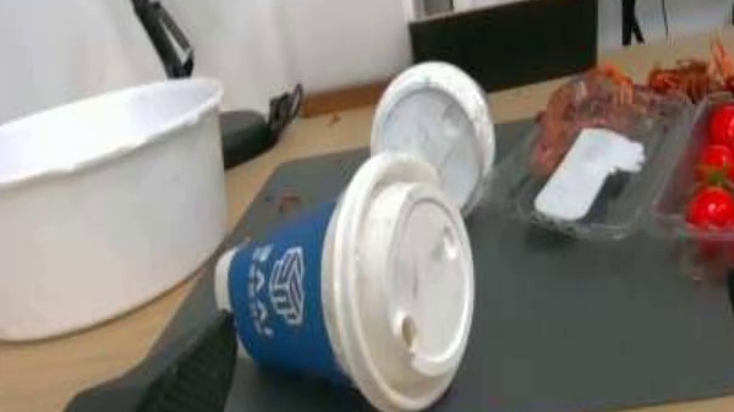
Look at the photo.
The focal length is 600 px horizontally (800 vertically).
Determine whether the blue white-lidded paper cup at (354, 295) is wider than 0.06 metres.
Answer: yes
